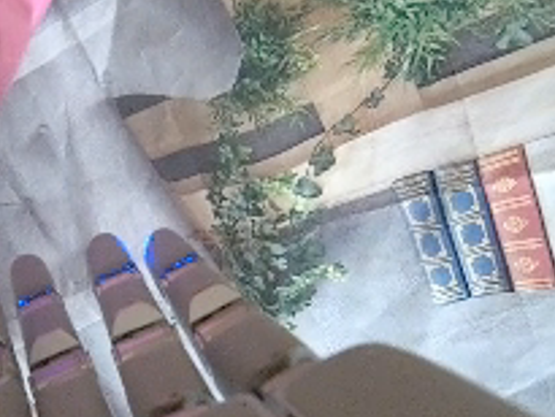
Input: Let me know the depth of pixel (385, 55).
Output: Around 21.7 inches
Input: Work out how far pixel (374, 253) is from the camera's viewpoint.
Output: Around 25.8 inches
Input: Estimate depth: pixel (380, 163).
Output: Around 23.8 inches
